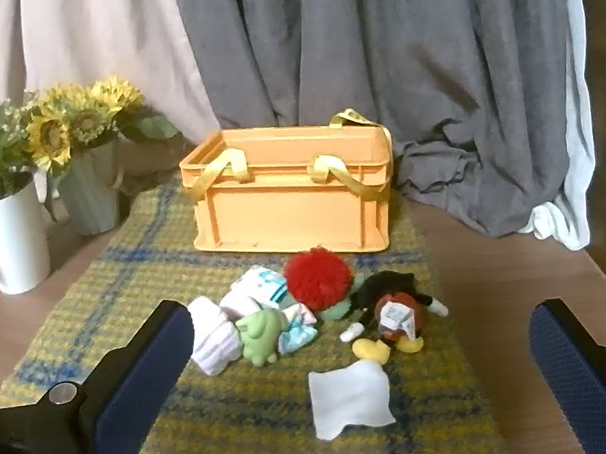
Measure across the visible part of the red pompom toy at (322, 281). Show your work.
True size ≈ 7.5 cm
Edge pixels: (290, 260), (345, 296)
Apparent size = √((345 − 290)² + (296 − 260)²) = 66 px
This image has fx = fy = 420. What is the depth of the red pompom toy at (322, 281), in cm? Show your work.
Distance from the camera = focal length × true size / apparent size = 420 × 7.5 / 66 = 47.7 cm
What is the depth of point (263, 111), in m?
0.74
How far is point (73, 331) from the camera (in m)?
0.41
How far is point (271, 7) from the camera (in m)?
0.66
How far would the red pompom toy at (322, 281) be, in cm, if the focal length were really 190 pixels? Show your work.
Distance from the camera = focal length × true size / apparent size = 190 × 7.5 / 66 = 21.6 cm
